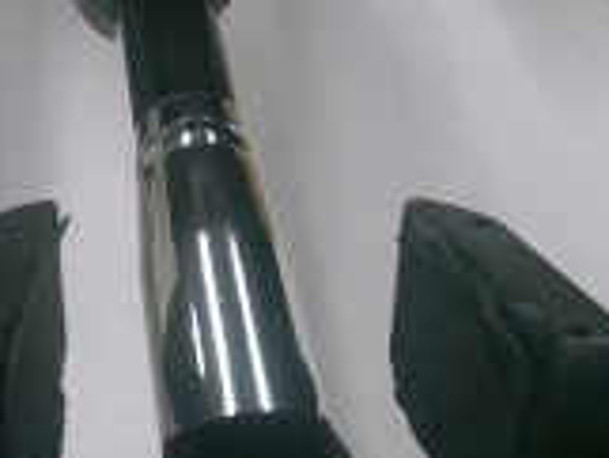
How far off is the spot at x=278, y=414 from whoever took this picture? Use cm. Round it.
8 cm
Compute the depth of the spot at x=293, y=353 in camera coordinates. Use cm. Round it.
8 cm
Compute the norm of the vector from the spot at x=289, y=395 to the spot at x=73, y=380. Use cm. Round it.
14 cm
